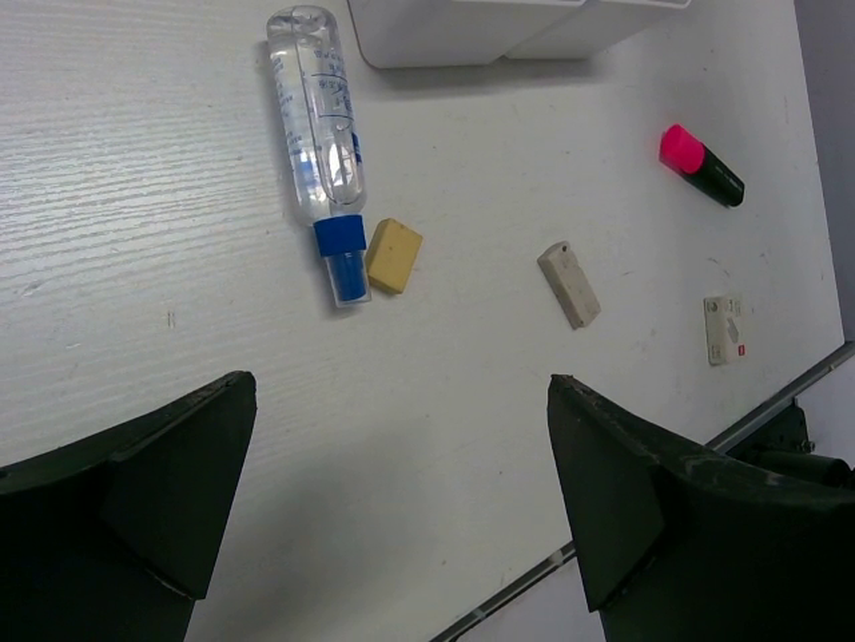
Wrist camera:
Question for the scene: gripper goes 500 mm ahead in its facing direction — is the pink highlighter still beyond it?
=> no
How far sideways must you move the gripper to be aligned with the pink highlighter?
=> The horizontal offset in the image from the tool tip to the pink highlighter is 206 mm right.
